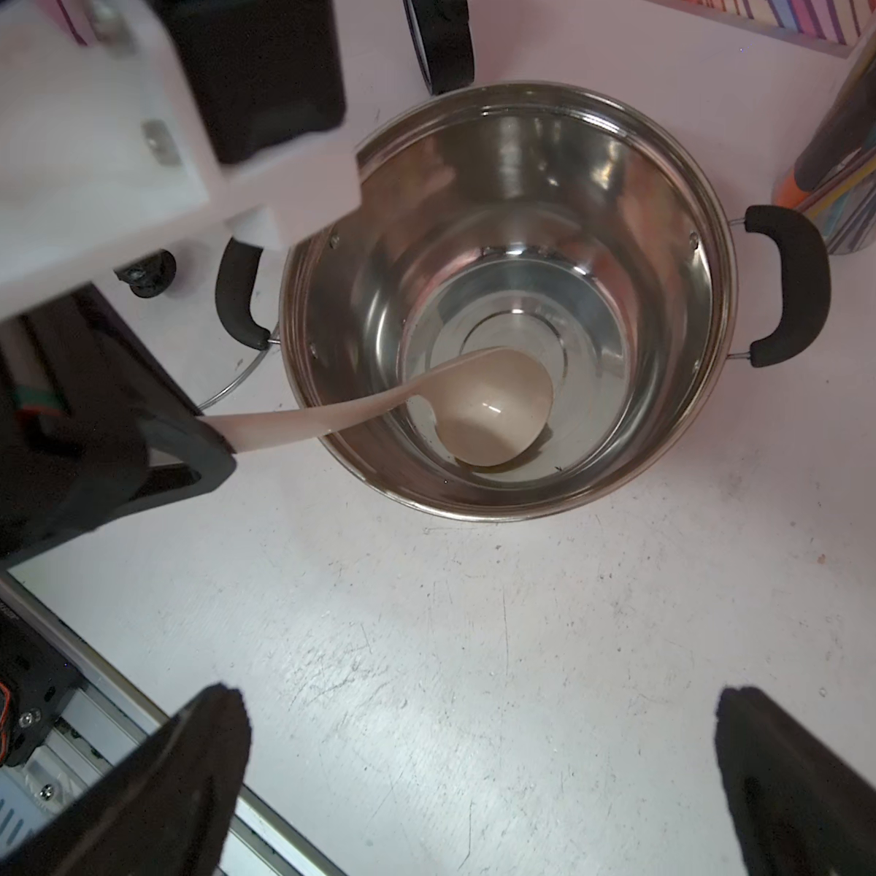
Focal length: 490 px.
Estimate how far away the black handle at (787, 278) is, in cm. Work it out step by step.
True span ≈ 7.6 cm
Opposite edges: (785, 208), (790, 357)
Span in pixels = √((790 - 785)² + (357 - 208)²) = 149 px
Depth = focal length × true span / span in pixels = 490 × 7.6 / 149 = 25.0 cm
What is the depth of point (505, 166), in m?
0.36
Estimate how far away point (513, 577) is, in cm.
35.9
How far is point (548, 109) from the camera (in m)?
0.32
